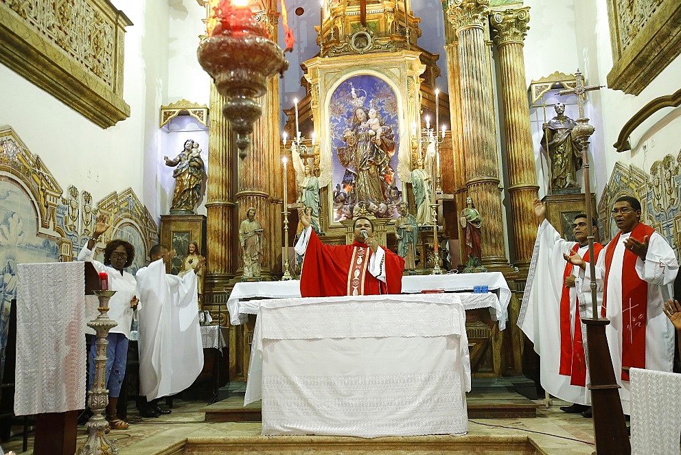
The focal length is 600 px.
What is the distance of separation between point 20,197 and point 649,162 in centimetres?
653

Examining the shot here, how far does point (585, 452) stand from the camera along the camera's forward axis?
3.90 meters

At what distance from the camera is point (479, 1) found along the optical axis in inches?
348

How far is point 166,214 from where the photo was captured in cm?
922

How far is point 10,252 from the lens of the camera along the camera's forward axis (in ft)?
18.3

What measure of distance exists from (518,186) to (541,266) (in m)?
2.60

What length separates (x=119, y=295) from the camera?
563cm

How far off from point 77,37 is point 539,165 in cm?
651

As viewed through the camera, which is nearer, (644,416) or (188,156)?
(644,416)

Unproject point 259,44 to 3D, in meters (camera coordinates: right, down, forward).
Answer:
(-0.42, -0.95, 3.12)

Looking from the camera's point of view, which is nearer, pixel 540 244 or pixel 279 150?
pixel 540 244

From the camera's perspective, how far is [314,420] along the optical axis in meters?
4.56

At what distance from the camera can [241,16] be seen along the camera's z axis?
317 centimetres

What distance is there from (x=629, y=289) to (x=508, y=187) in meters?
4.32

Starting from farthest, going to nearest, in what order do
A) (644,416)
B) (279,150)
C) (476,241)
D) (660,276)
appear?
1. (279,150)
2. (476,241)
3. (660,276)
4. (644,416)

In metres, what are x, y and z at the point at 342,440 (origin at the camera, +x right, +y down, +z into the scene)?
(0.01, 1.54, 4.38)

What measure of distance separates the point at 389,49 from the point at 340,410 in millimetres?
6423

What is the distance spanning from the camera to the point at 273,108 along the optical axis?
940 cm

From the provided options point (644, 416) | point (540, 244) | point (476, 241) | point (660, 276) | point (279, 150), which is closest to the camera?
point (644, 416)

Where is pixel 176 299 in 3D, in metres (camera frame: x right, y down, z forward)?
(-1.81, 0.80, 6.66)

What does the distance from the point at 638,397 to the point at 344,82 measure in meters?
7.29

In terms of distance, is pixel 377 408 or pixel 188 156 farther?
pixel 188 156

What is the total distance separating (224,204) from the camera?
8.90 m
